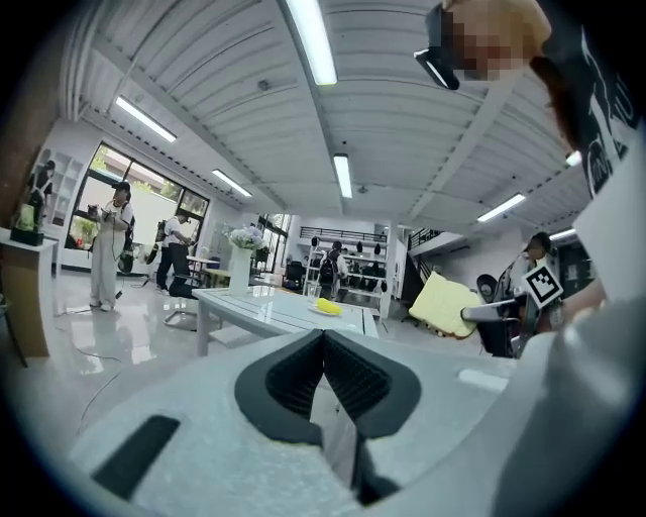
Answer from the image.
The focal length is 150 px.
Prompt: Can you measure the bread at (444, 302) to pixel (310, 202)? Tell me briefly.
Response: Estimated: 446 cm.

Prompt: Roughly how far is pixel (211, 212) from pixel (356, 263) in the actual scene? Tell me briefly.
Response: It's about 442 cm.

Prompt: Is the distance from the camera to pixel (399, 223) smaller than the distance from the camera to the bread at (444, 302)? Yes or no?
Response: No.

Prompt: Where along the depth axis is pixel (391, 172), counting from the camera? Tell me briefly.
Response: 249 cm, roughly.

